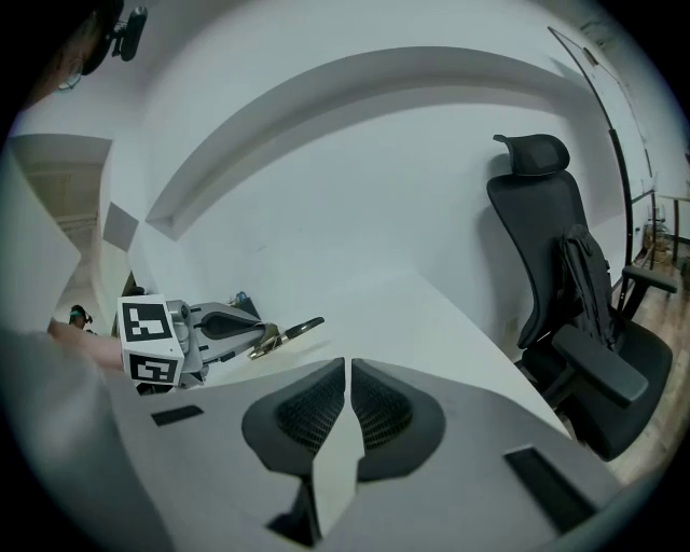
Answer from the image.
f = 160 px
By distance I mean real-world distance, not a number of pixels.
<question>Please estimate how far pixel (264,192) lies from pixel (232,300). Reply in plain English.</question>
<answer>The segment joining pixel (264,192) and pixel (232,300) has a length of 570 mm.</answer>
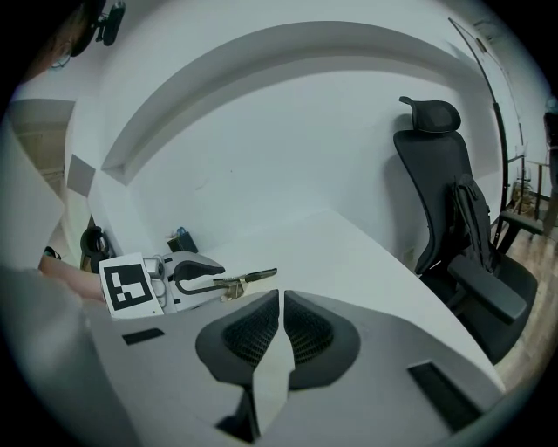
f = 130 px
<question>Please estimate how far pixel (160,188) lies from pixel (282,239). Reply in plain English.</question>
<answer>The segment joining pixel (160,188) and pixel (282,239) has a length of 757 mm.</answer>
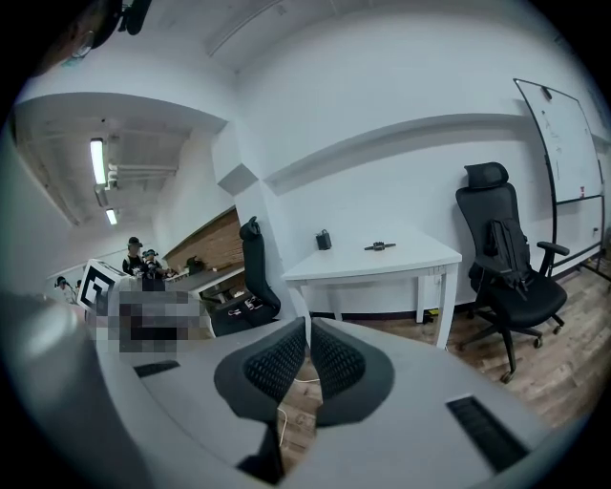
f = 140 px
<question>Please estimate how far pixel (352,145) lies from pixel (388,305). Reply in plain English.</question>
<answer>The segment joining pixel (352,145) and pixel (388,305) has a length of 1539 mm.</answer>
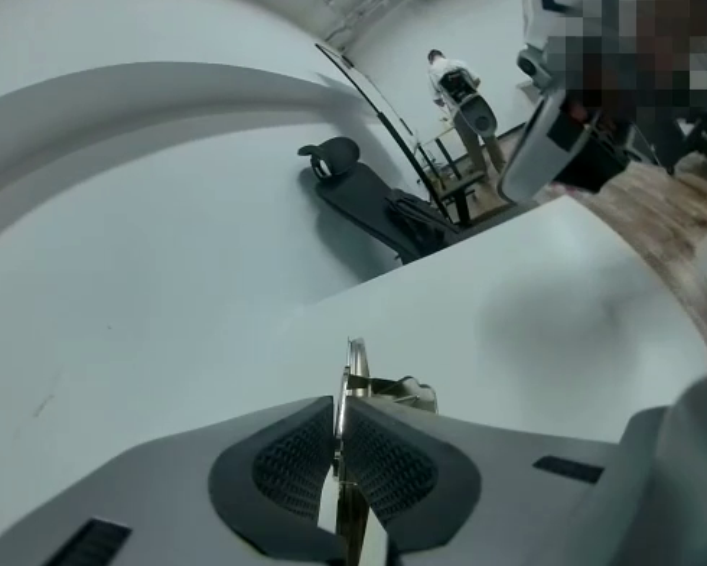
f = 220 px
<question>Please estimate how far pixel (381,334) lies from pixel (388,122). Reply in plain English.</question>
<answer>The segment joining pixel (381,334) and pixel (388,122) has a length of 1521 mm.</answer>
